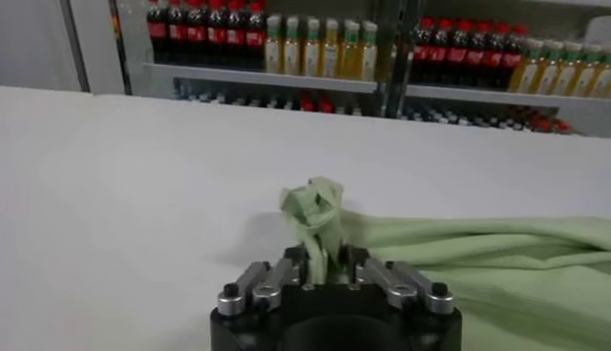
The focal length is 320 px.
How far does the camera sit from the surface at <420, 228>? About 10.8 in.
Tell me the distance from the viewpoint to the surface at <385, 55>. About 44.7 in.
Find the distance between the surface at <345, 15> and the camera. About 54.9 in.
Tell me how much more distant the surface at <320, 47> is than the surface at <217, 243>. About 36.8 in.
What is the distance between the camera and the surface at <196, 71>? About 46.5 in.
